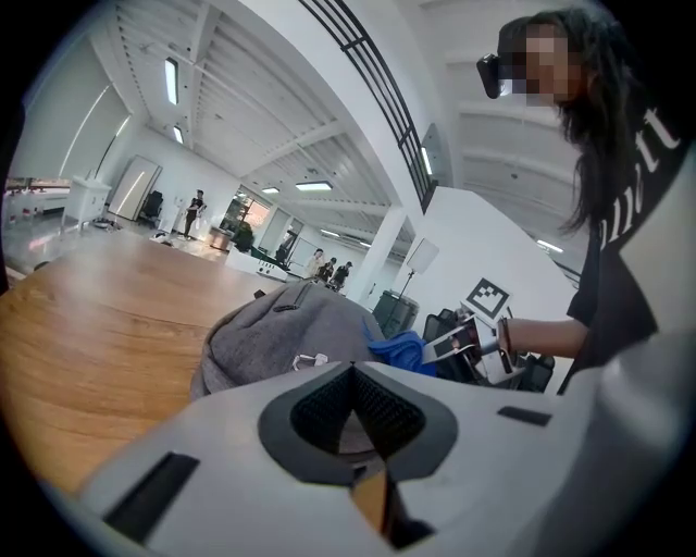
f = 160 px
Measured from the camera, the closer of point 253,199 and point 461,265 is point 461,265.
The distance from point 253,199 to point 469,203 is 5.90m.
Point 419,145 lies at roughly 2.42m from the camera.
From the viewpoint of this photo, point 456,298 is 2.41m away.
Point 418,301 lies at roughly 2.72m from the camera.
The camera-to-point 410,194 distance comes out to 2.52m.
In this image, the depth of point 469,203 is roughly 2.65m.
